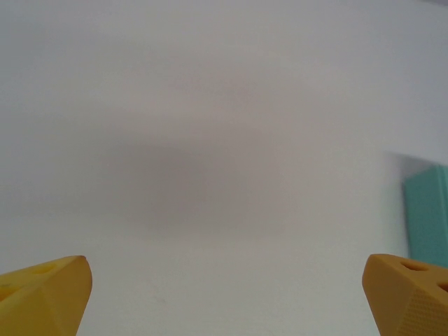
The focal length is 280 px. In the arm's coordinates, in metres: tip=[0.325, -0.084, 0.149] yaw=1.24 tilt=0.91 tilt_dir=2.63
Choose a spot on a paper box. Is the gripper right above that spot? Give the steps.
Paper box: pixel (429, 213)
Spot straight below the gripper: (186, 283)
Error right in the picture ~ 0.215 m
Error up in the picture ~ 0.060 m
Picture right, in the arm's axes = (cos(yaw), sin(yaw)) = (cos(1.24), sin(1.24)) = (0.325, 0.946)
Picture up, in the arm's axes = (-sin(yaw), cos(yaw)) = (-0.946, 0.325)
Move = error right * picture right + error up * picture up = 0.215 * (0.325, 0.946) + 0.060 * (-0.946, 0.325) = (0.013, 0.223) m
Goal = tip + move = (0.325, -0.084) + (0.013, 0.223) = (0.338, 0.139) m
Length of the move = sqrt(0.013**2 + 0.223**2) = 0.223 m
Lined up (within 0.02 m)? 0.223 >= 0.02, so no
